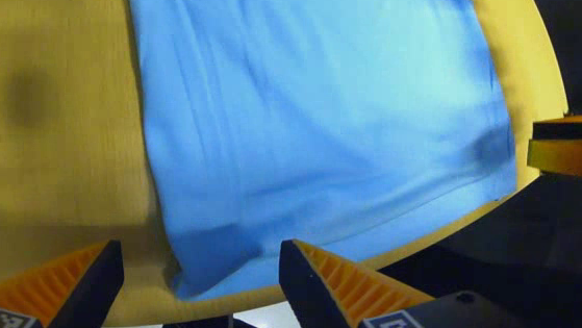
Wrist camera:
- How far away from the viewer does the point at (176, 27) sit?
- 159mm.
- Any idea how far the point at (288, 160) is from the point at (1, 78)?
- 167mm.
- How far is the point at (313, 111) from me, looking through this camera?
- 198mm.
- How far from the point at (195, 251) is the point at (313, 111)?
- 111mm.
